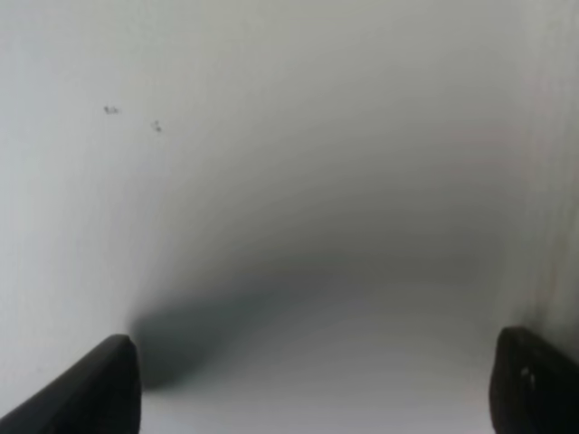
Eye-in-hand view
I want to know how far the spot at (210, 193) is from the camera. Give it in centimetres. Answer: About 11.8 cm
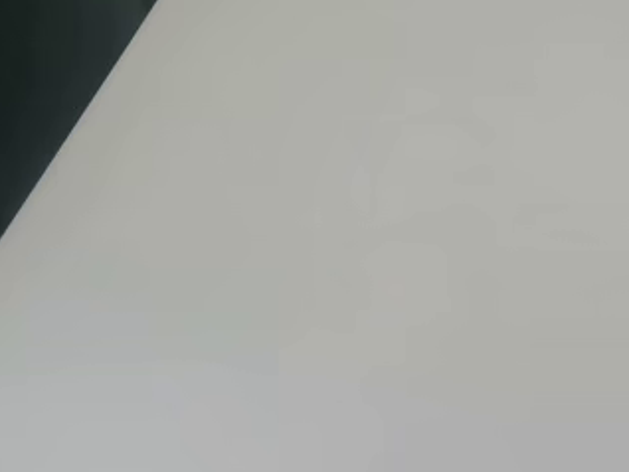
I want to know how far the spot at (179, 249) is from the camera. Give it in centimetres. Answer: About 47.1 cm
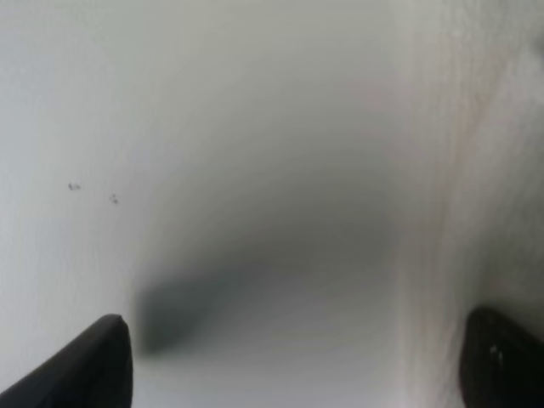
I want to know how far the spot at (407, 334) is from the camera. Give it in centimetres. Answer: About 13.4 cm
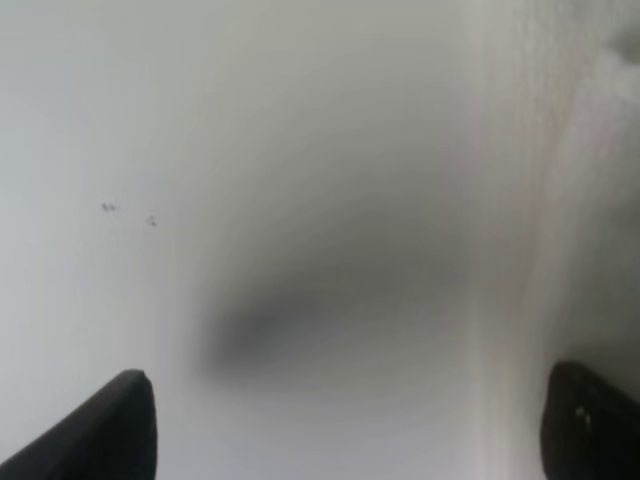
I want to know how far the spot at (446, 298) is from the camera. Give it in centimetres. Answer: About 13.8 cm
